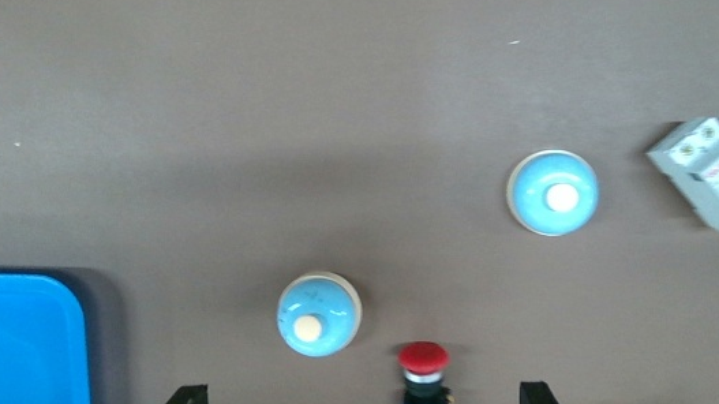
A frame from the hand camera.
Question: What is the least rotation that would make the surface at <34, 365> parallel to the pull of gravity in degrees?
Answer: 90°

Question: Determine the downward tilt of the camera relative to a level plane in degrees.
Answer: 79°

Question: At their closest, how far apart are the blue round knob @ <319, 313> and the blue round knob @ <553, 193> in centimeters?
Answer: 13.1 cm

